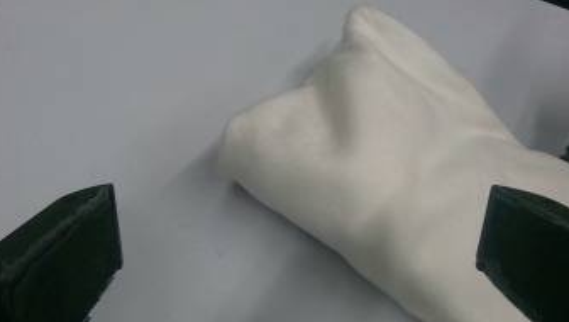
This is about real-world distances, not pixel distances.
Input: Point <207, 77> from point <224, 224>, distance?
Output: Roughly 0.104 m in a straight line.
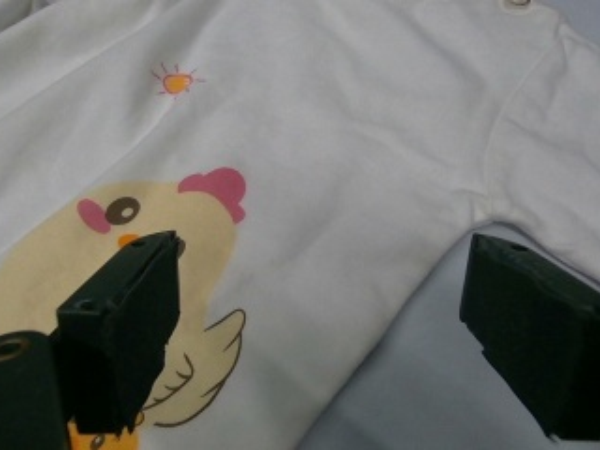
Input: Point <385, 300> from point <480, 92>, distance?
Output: Roughly 0.109 m in a straight line.
